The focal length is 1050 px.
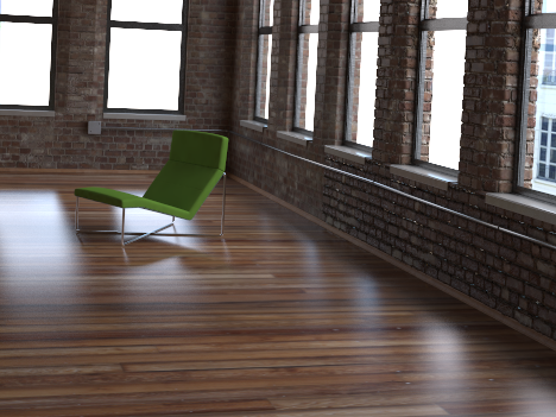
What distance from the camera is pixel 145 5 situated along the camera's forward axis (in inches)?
472

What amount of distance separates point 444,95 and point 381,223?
115cm

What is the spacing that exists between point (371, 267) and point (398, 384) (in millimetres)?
2597

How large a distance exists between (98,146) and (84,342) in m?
6.97

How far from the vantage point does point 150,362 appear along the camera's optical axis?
193 inches

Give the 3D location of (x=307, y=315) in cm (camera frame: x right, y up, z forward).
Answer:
(16, -59, 594)

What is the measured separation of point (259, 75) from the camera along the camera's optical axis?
11.7 m

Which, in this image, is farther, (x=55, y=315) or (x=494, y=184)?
(x=494, y=184)

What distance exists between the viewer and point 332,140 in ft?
29.6

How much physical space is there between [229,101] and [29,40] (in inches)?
94.3

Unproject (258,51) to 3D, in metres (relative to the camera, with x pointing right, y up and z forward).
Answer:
(-0.22, 1.76, 11.69)

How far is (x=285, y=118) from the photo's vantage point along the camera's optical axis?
1039 cm

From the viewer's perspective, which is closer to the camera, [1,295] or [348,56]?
[1,295]

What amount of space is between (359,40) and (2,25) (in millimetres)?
4774

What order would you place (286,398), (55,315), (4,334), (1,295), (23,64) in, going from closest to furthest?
1. (286,398)
2. (4,334)
3. (55,315)
4. (1,295)
5. (23,64)

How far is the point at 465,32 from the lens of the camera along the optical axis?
6.82m

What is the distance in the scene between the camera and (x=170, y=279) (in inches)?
262

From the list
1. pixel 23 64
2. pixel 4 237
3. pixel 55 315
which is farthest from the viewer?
pixel 23 64

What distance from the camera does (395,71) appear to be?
24.9 ft

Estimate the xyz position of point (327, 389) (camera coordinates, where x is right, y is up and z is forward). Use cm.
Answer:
(21, -78, 467)

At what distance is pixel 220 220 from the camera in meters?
9.06

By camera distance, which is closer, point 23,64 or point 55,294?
point 55,294

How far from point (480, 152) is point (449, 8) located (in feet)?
4.26
